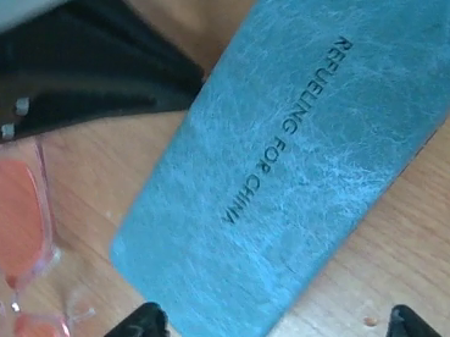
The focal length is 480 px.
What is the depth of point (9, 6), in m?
0.10
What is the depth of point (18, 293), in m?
0.25
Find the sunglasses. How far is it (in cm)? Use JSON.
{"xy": [1, 235], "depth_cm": 24.7}
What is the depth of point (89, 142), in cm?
21.5
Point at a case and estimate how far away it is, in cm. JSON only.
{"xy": [343, 100], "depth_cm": 13.3}
